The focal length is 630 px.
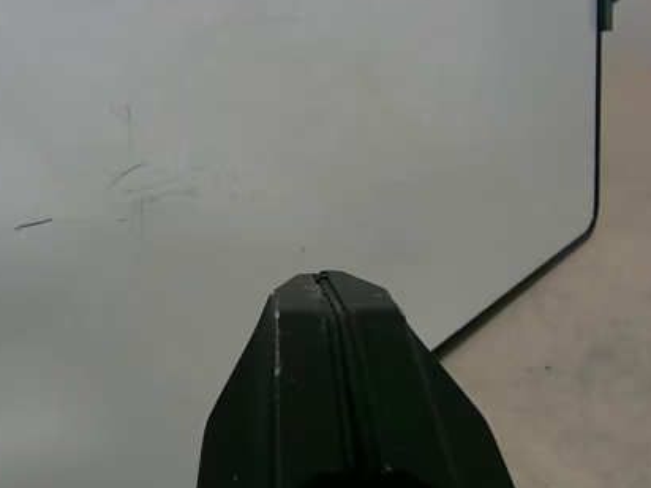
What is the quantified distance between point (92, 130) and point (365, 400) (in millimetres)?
89

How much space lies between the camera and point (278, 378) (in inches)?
2.64

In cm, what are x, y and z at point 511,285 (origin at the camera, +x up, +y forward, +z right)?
(-1.8, 27.5, 7.8)

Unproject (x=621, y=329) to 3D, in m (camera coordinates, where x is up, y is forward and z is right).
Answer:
(-0.035, 0.268, 0.120)

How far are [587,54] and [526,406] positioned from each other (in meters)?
0.158

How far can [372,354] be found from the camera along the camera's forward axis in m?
0.070

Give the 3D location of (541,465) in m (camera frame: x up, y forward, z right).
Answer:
(-0.070, 0.205, 0.068)

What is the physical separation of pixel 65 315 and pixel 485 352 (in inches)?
6.85

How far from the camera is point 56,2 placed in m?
0.116

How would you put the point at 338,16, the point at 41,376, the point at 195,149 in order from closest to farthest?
the point at 41,376
the point at 195,149
the point at 338,16

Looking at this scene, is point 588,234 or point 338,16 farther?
point 588,234

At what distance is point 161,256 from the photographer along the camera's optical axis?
14.1 centimetres

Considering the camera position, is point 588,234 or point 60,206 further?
point 588,234

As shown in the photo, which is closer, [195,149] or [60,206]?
[60,206]

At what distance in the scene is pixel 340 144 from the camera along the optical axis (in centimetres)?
18.0

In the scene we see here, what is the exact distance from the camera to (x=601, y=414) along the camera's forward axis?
0.227 metres

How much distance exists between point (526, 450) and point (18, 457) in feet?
0.518

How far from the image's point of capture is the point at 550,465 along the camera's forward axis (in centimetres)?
20.5

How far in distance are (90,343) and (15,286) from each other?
2.1cm

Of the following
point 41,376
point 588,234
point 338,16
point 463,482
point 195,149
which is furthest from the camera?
point 588,234

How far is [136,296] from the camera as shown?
0.450 feet

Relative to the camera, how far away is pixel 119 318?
0.134m
